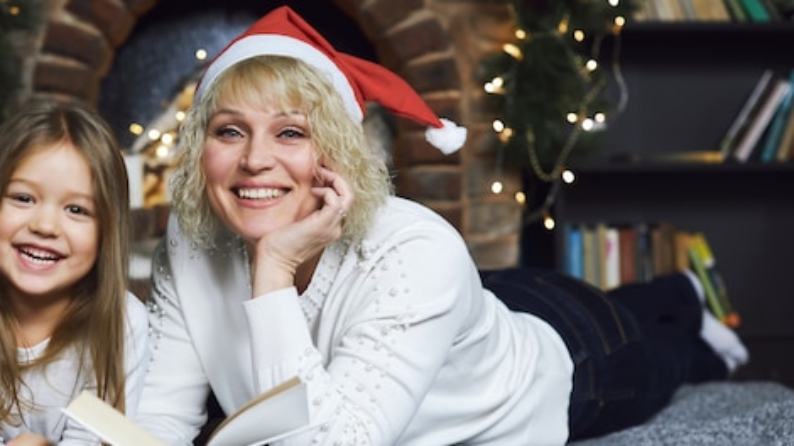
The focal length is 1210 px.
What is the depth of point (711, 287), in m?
3.455
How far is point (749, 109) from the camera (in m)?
3.516
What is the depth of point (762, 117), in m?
3.486
